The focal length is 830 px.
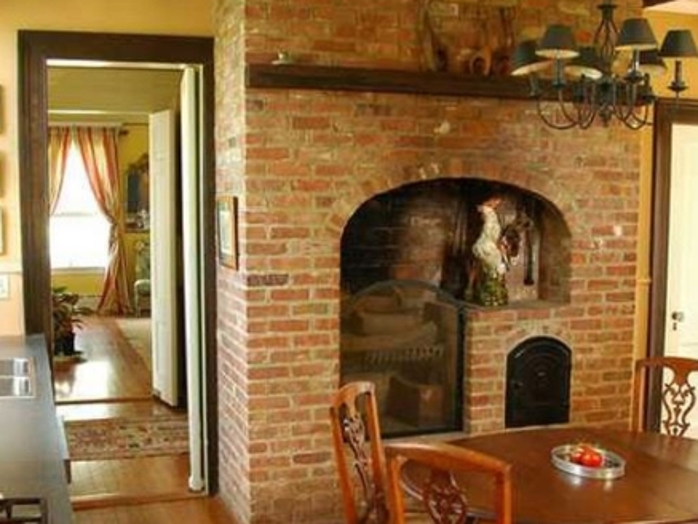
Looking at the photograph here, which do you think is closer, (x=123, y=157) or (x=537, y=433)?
(x=537, y=433)

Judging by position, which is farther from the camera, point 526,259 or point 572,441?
point 526,259

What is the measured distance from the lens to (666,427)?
11.1 ft

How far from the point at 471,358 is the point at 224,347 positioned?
1184 millimetres

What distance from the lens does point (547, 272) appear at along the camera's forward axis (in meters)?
4.32

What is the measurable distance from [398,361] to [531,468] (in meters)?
1.45

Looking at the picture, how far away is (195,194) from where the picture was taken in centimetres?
417

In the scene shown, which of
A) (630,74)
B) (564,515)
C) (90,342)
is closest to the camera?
(564,515)

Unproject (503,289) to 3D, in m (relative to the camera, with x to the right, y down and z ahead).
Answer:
(0.75, 0.14, 4.10)

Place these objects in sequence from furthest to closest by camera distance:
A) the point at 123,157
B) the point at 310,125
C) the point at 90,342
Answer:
the point at 123,157 → the point at 90,342 → the point at 310,125

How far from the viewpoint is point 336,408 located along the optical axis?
8.85 feet

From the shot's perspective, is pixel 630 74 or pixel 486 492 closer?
pixel 486 492

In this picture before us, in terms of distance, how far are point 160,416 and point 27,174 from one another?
2.38 metres

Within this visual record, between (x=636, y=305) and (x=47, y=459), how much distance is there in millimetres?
3531

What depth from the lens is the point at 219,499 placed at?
4101mm

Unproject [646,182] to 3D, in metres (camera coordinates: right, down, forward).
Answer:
(1.64, -0.44, 4.73)

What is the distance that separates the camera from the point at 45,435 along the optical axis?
2.28 metres

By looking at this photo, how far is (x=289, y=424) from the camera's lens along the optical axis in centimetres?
363

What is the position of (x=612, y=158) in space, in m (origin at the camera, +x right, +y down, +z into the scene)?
(1.29, -0.51, 4.19)

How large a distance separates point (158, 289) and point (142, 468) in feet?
4.94

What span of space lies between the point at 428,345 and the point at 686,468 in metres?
1.57

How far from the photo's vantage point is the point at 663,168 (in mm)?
4732

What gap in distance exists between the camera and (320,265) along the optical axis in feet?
12.0
